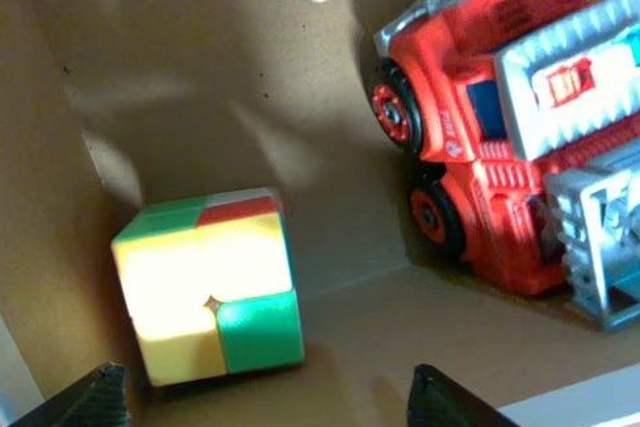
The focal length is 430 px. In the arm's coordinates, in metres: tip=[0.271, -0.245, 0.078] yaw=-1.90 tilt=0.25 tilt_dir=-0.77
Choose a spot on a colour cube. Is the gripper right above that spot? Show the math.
Colour cube: at (199, 248)
Going straight down, the gripper lands at: (244, 320)
Gap right in the image ≈ -0.013 m
Gap up in the image ≈ 0.023 m
Image right, in the arm's axes = (cos(yaw), sin(yaw)) = (cos(-1.90), sin(-1.90)) = (-0.323, -0.946)
Image up, in the arm's axes = (-sin(yaw), cos(yaw)) = (0.946, -0.323)
Move = gap right × image right + gap up × image up = -0.013 × (-0.323, -0.946) + 0.023 × (0.946, -0.323) = (0.026, 0.005) m
Goal = tip + move = (0.271, -0.245) + (0.026, 0.005) = (0.297, -0.240) m
Distance to move = √(0.026² + 0.005²) = 0.026 m
Lined up (within 0.02 m)? 0.026 ≥ 0.02, so no
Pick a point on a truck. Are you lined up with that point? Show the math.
Truck: at (517, 83)
Going straight down, the gripper lands at: (244, 320)
Gap right in the image ≈ 0.065 m
Gap up in the image ≈ 0.069 m
Image right, in the arm's axes = (cos(yaw), sin(yaw)) = (cos(-1.90), sin(-1.90)) = (-0.323, -0.946)
Image up, in the arm's axes = (-sin(yaw), cos(yaw)) = (0.946, -0.323)
Move = gap right × image right + gap up × image up = 0.065 × (-0.323, -0.946) + 0.069 × (0.946, -0.323) = (0.044, -0.084) m
Goal = tip + move = (0.271, -0.245) + (0.044, -0.084) = (0.315, -0.329) m
Distance to move = √(0.044² + (-0.084)²) = 0.095 m
Lined up (within 0.02 m)? 0.095 ≥ 0.02, so no
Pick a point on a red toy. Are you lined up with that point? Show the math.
Red toy: at (480, 210)
Going straight down, the gripper lands at: (244, 320)
Gap right in the image ≈ 0.075 m
Gap up in the image ≈ 0.033 m
Image right, in the arm's axes = (cos(yaw), sin(yaw)) = (cos(-1.90), sin(-1.90)) = (-0.323, -0.946)
Image up, in the arm's axes = (-sin(yaw), cos(yaw)) = (0.946, -0.323)
Move = gap right × image right + gap up × image up = 0.075 × (-0.323, -0.946) + 0.033 × (0.946, -0.323) = (0.007, -0.082) m
Goal = tip + move = (0.271, -0.245) + (0.007, -0.082) = (0.278, -0.327) m
Distance to move = √(0.007² + (-0.082)²) = 0.082 m
Lined up (within 0.02 m)? 0.082 ≥ 0.02, so no
